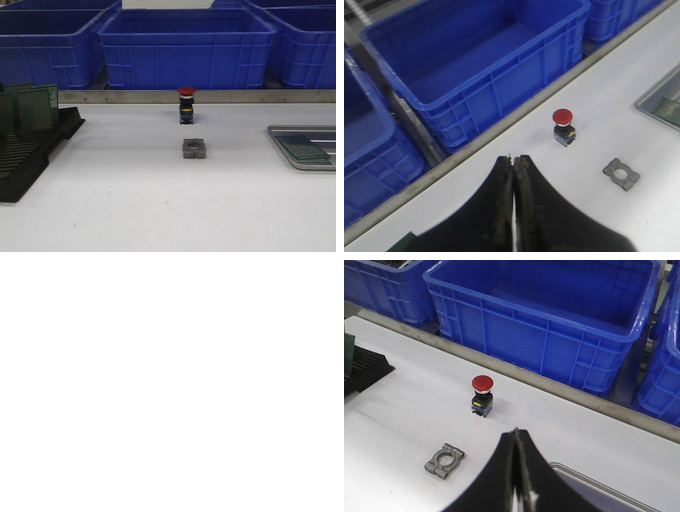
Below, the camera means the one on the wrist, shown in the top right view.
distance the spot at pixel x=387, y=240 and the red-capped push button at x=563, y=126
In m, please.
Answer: Close to 0.389 meters.
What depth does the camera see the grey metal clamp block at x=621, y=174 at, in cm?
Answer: 46.5 centimeters, roughly.
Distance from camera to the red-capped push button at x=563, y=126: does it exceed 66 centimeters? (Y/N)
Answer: N
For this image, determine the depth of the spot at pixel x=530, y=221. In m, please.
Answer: I'd say 0.075 meters.
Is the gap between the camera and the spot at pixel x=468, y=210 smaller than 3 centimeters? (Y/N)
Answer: N
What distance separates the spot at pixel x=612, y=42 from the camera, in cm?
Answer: It's roughly 69.6 centimeters from the lens.
